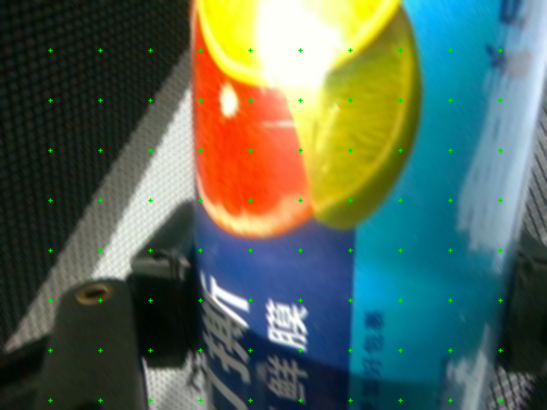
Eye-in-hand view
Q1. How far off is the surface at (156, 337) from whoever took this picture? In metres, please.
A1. Approx. 0.077m.

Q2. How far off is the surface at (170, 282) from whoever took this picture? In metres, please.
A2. Approx. 0.071m.

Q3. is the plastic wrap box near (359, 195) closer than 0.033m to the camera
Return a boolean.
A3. False

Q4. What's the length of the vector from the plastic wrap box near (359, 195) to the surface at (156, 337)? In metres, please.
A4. Approx. 0.053m.

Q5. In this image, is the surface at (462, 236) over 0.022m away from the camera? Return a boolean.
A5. True

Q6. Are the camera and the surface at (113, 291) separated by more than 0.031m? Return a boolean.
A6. True

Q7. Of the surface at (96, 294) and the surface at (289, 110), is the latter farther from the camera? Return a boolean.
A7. False

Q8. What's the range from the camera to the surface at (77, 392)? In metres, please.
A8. Approx. 0.047m.

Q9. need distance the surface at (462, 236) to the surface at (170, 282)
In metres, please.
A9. Approx. 0.051m.

